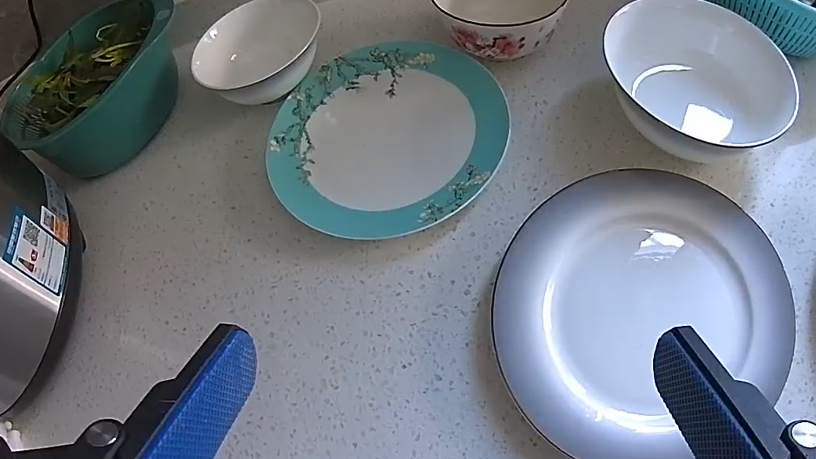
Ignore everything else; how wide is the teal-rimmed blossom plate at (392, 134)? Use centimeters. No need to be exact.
~17 cm

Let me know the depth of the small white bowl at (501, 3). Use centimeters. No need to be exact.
~38 cm

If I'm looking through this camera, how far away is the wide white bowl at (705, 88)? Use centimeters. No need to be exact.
~33 cm

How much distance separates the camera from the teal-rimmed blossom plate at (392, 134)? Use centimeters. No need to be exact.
~33 cm

